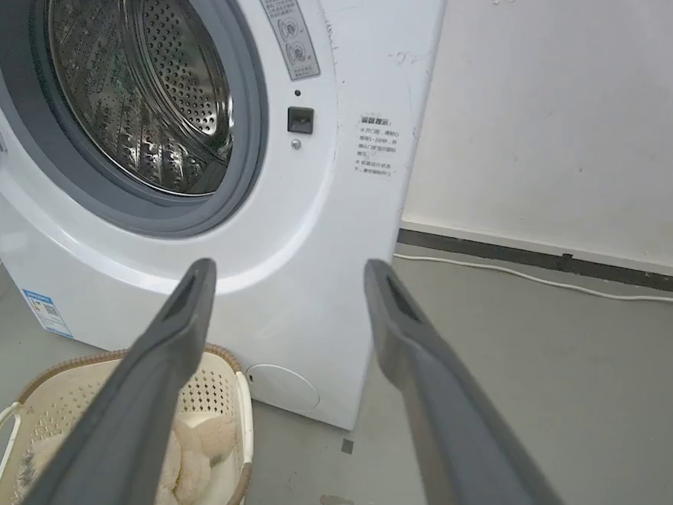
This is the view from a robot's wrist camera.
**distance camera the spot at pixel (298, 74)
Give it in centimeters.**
29.6 cm.

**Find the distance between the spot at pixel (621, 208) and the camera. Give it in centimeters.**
About 82.7 cm from the camera.

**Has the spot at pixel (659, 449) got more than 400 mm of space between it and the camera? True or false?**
true

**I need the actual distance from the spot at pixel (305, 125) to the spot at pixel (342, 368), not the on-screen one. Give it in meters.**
Close to 0.300 m.

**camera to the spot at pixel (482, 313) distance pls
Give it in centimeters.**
Looks like 82.8 cm.

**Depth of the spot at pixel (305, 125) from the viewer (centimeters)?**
I'd say 31.9 cm.

